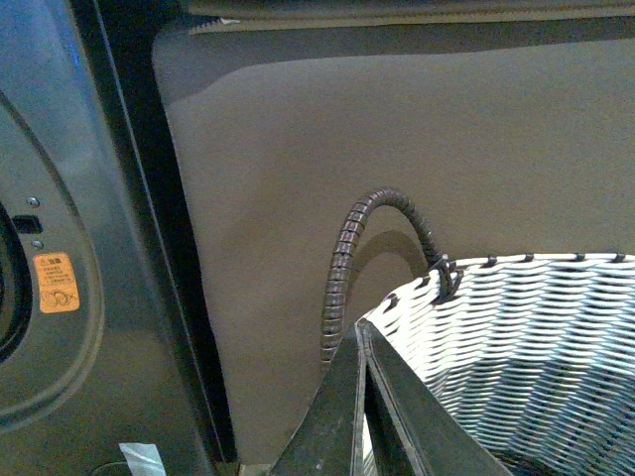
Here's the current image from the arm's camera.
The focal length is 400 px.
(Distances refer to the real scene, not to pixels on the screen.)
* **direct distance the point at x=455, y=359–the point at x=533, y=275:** 101 mm
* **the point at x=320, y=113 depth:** 269 mm
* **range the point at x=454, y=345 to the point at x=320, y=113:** 228 mm
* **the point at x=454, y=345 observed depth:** 346 mm
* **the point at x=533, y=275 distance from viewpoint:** 322 mm
